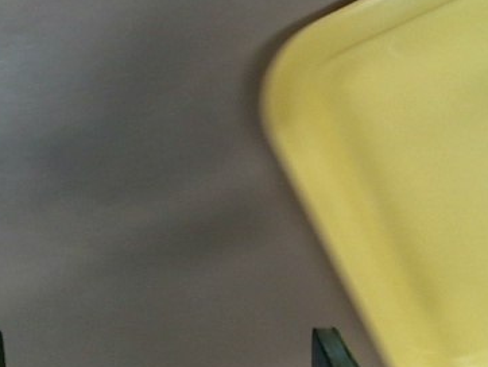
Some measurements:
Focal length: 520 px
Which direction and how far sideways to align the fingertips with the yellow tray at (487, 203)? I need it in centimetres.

Close to 15.4 cm to the right.

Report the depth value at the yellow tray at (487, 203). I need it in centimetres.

Approximately 25.2 cm.

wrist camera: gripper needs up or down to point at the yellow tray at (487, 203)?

Up, in the image.

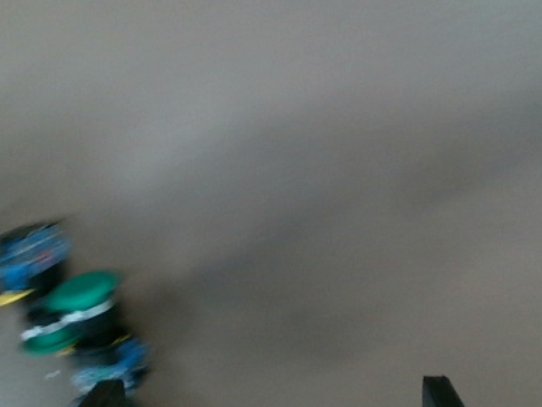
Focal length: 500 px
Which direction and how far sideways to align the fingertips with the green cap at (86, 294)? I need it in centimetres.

Close to 11.9 cm to the left.

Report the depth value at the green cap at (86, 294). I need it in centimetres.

Approximately 29.5 cm.

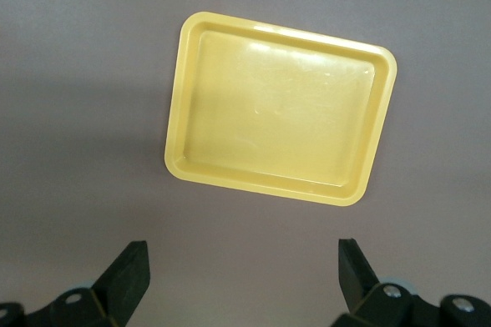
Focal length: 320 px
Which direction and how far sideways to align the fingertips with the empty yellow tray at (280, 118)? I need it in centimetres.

Close to 3.9 cm to the right.

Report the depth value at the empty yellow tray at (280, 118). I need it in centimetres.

Approximately 53.7 cm.

